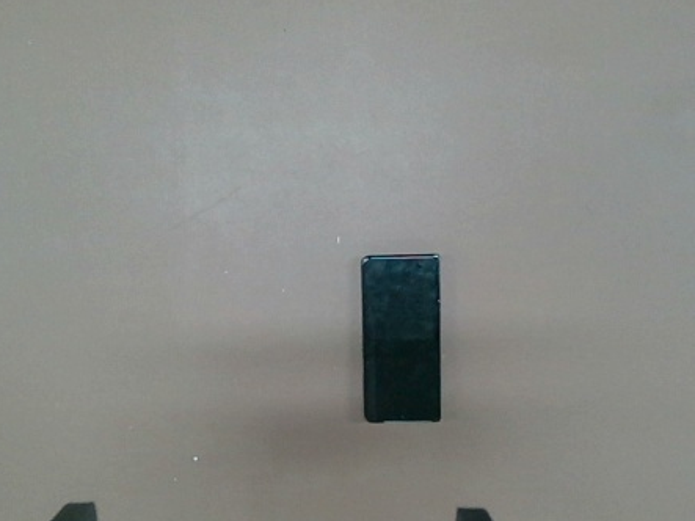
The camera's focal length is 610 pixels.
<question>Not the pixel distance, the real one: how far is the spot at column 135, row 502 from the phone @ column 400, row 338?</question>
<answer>Around 30.4 centimeters.</answer>
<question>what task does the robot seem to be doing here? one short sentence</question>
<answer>The gripper seems to be positioned over the flat item on the surface, possibly to pick it up.</answer>
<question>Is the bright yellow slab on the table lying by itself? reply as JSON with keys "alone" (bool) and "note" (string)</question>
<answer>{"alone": true, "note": "the slab is black, not bright yellow"}</answer>
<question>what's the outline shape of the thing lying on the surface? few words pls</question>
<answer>Upright rectangle, slightly rounded corners</answer>
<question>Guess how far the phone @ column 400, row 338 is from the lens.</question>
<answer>Around 56.0 centimeters.</answer>
